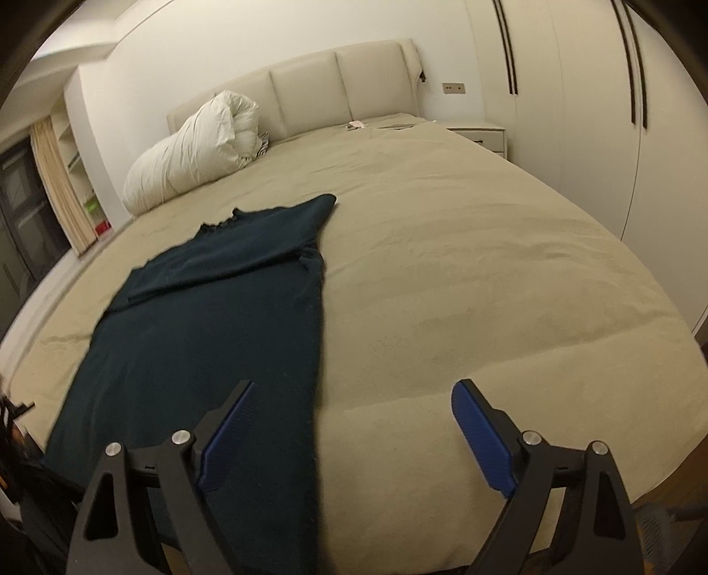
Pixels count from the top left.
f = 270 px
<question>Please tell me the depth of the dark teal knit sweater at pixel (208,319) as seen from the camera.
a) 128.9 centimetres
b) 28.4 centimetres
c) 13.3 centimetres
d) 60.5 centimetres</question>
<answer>b</answer>
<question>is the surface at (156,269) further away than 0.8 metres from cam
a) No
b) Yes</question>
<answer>a</answer>
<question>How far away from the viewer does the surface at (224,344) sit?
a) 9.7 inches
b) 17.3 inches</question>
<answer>a</answer>
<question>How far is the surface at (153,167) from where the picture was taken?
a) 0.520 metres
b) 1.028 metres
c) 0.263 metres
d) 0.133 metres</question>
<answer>b</answer>
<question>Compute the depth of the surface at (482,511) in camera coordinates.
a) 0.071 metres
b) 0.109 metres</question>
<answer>b</answer>
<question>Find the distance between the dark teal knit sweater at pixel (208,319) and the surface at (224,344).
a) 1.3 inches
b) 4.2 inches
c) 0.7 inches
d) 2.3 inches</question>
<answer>d</answer>
